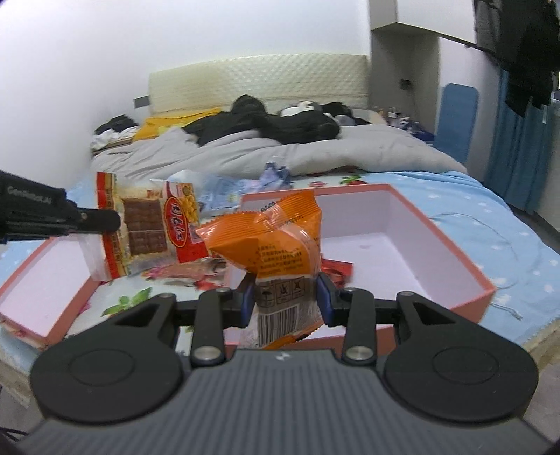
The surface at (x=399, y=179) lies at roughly 800 mm from the camera.
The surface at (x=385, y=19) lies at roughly 1370 mm from the camera.
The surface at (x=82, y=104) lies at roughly 1444 mm from the camera.
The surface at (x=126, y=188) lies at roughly 200 mm from the camera.
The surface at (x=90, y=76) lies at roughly 1468 mm from the camera.
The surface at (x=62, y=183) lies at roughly 1332 mm from the camera.
